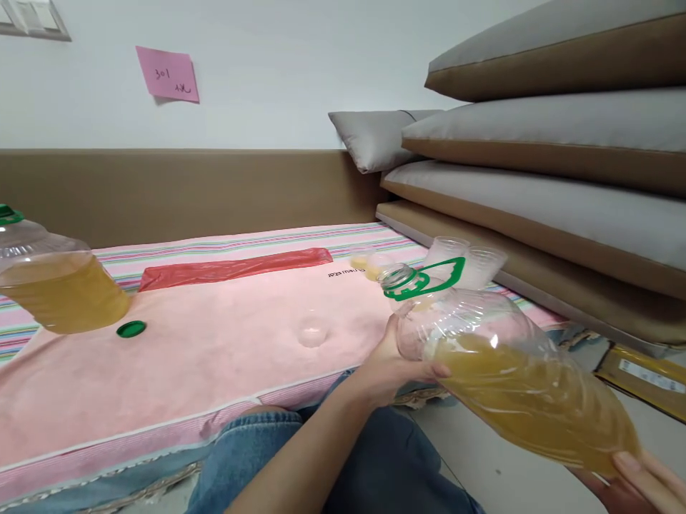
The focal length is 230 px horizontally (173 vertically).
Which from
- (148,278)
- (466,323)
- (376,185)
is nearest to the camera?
(466,323)

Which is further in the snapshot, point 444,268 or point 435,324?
point 444,268

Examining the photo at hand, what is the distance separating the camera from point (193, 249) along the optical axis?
687mm

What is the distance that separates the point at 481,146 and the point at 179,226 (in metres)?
0.961

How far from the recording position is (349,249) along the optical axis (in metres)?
0.663

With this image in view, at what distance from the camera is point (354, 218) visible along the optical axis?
963mm

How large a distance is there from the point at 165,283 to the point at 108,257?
12.70 inches

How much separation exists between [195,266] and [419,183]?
2.343ft

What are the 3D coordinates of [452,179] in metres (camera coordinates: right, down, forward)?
(0.291, -0.276, 0.663)

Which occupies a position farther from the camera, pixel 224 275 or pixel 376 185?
pixel 376 185

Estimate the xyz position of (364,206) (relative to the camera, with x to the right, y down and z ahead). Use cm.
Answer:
(8.7, -27.6, 96.1)

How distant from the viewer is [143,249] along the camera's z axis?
671mm

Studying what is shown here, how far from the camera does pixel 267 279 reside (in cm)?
56.0

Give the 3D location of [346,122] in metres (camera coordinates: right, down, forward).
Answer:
(0.009, -0.587, 0.763)

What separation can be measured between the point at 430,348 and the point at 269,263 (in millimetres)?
477

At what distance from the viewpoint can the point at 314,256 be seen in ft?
2.104

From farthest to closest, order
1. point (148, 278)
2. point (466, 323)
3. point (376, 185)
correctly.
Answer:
point (376, 185)
point (148, 278)
point (466, 323)

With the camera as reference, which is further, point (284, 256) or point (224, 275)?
point (284, 256)

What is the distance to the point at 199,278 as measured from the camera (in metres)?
0.530

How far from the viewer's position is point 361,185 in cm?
92.3

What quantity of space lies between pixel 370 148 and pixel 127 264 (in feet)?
2.814

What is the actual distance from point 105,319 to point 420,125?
36.67 inches

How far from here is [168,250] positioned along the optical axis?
67.3 centimetres
